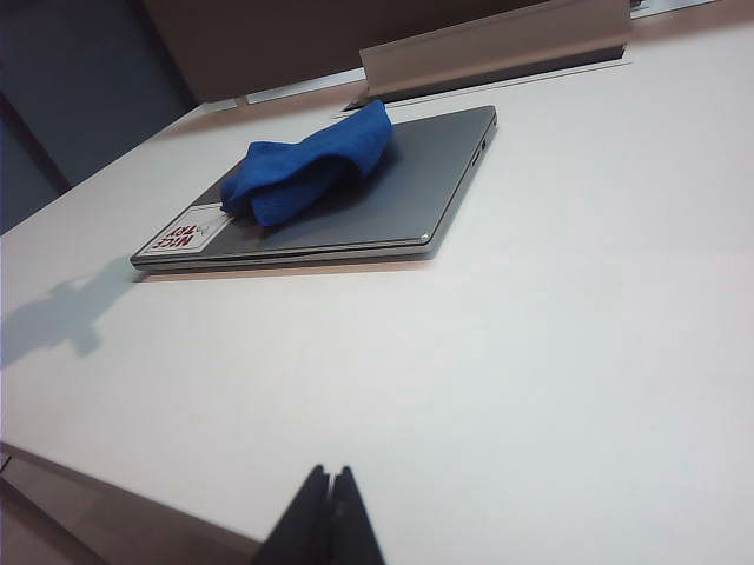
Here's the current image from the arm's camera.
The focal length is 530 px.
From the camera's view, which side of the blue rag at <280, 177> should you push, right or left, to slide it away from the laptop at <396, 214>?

right

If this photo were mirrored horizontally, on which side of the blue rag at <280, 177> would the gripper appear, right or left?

left

